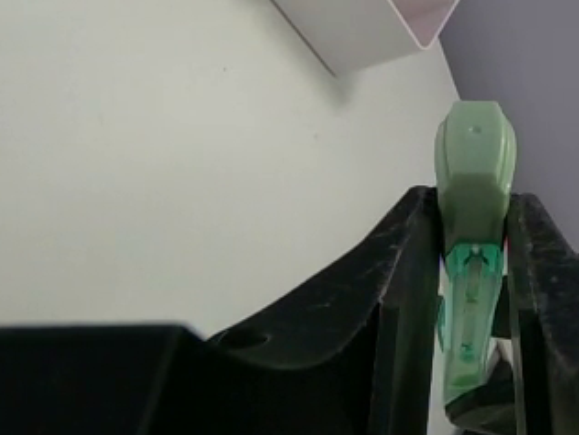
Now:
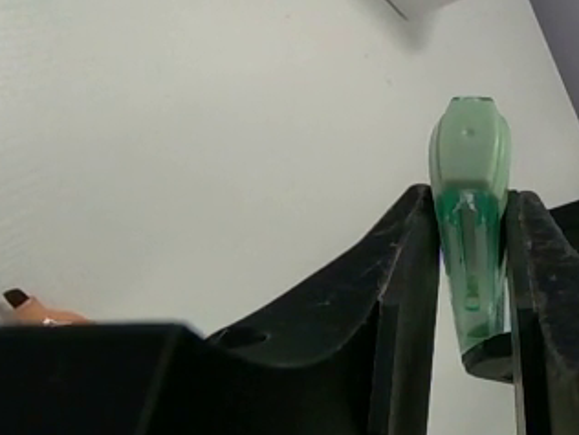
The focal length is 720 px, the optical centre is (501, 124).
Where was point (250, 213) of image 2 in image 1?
[181, 264]
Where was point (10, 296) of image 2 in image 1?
out of view
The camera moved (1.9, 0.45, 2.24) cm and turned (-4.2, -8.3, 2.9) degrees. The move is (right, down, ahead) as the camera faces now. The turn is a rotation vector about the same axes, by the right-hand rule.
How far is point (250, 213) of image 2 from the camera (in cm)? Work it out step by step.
Match in image 1: (181, 264)
Lens distortion: small
Corrected for the turn = (181, 264) rotated by (4.2, 8.3, -2.9) degrees = (308, 217)
Disparity in x = 308 - 250 = 58 px
Pixels from centre = 308 - 501 = -193 px
Depth = (focal length × move right - pixels from centre × move ahead) / disparity = (720 × 1.9 - (-193) × 2.24) / 58 = (1368 - (-432.32)) / 58 = 1800.32 / 58 = 31.0 cm
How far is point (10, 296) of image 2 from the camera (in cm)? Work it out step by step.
Match in image 1: out of view, so can't triangulate
Depth ≈ 21.8 cm
